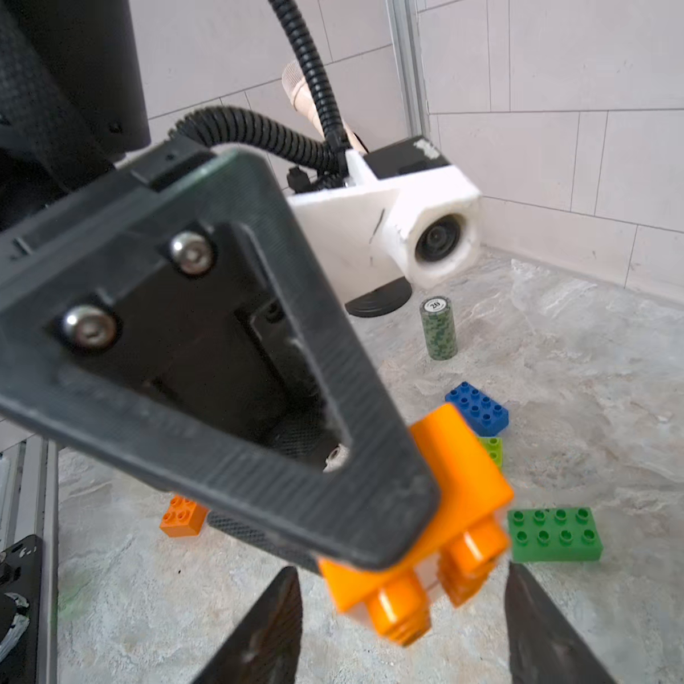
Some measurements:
> How far should I advance the hand so its fingertips are level with the green brick at (557, 534)? Measure in mm. Roughly is fine.
Approx. 149 millimetres.
> how far do I still have to push forward to be even with the blue brick at (477, 407)
Measure in mm. Roughly is fine.
Approx. 278 millimetres.
> The upright cylinder at (437, 327) right of the gripper? Yes or no?
Yes.
> Should the hand be moved left or right to match up with the green brick at (557, 534)?
Right.
> Project the fingertip-to-upright cylinder at (437, 327) vector onto the approach axis: how long is it? Measure in mm. Roughly is fine.
Approx. 389 millimetres.
> Relative to my gripper, is the blue brick at (477, 407) on the left or the right?
Right.
